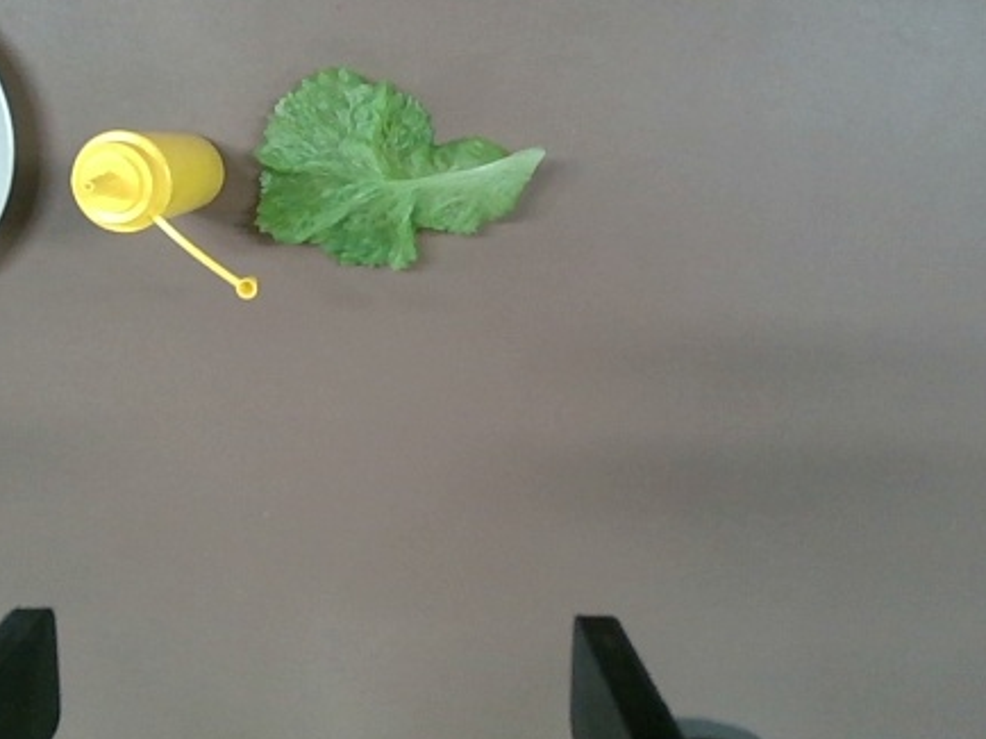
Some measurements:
Moving the center of a region of interest from the yellow squeeze bottle at column 135, row 180 over to the green lettuce leaf, is the horizontal move to the right or left? Return JSON.
=> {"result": "right"}
Which way does the green lettuce leaf slide in the picture if it's pulled toward the yellow squeeze bottle at column 135, row 180, right or left? Return JSON.
=> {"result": "left"}
